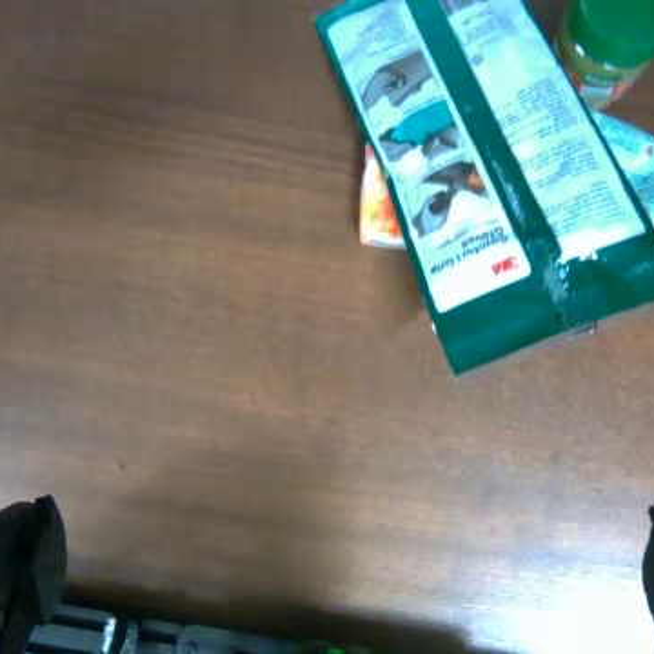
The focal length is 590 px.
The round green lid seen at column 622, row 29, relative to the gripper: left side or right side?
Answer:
right
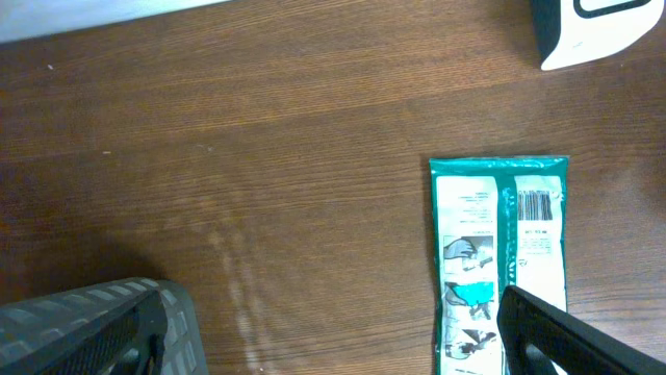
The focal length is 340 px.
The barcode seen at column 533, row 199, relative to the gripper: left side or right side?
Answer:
right
